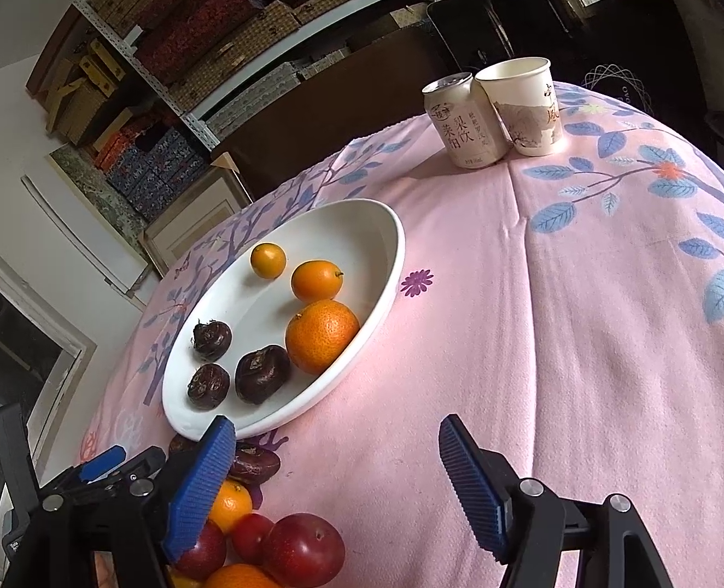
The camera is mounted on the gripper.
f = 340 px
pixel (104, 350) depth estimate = 1.105 meters.
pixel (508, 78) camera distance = 0.214 meters.
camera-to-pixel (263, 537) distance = 0.135 meters.
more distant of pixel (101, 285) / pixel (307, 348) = Pixel (101, 285).
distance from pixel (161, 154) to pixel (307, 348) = 1.466 meters.
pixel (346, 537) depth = 0.137 meters.
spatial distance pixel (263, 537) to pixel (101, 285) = 1.522 meters.
